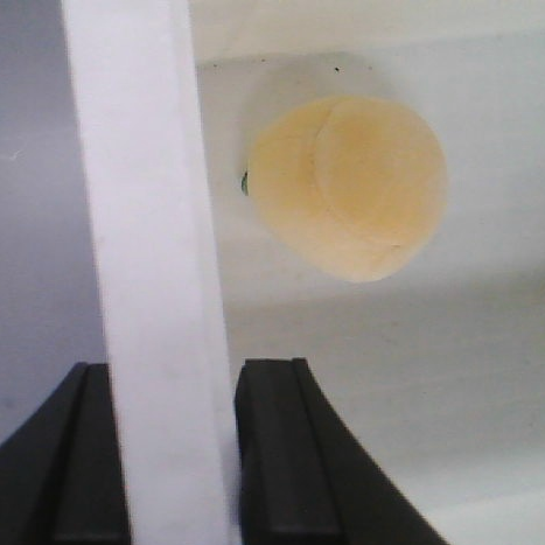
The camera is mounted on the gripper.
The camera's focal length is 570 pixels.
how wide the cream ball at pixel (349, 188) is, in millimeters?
~82mm
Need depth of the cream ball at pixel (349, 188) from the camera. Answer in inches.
~9.3in
